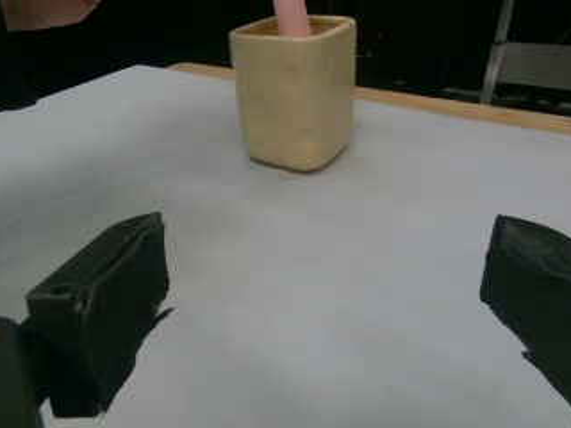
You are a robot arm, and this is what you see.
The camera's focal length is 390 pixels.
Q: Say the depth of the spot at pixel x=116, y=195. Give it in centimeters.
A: 33.1 centimetres
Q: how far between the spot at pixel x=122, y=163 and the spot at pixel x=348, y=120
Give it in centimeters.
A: 22.1 centimetres
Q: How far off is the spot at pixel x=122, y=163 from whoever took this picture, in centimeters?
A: 37.9 centimetres
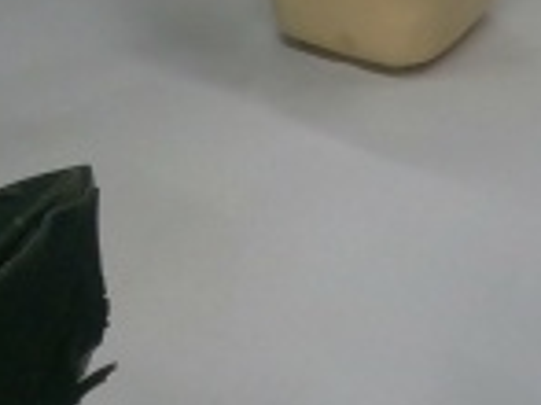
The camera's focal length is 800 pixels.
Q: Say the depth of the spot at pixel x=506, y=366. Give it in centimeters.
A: 21.1 centimetres
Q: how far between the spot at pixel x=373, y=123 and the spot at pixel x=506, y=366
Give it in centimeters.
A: 12.1 centimetres
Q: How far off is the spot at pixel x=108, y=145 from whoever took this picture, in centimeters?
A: 31.0 centimetres
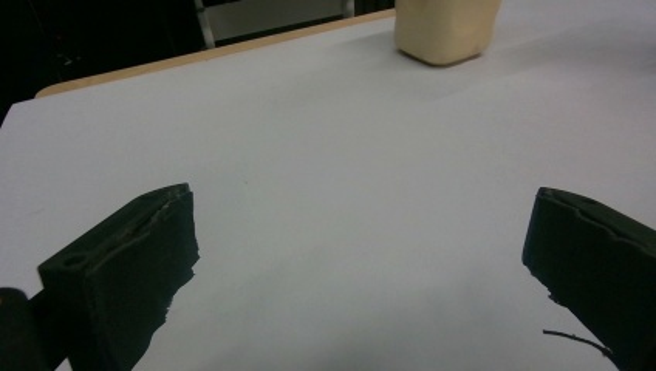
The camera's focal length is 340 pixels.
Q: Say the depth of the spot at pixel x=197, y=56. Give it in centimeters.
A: 46.7 centimetres
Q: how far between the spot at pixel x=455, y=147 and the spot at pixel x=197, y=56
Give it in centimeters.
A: 38.7 centimetres
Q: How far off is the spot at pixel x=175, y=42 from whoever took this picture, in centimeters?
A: 147.5 centimetres
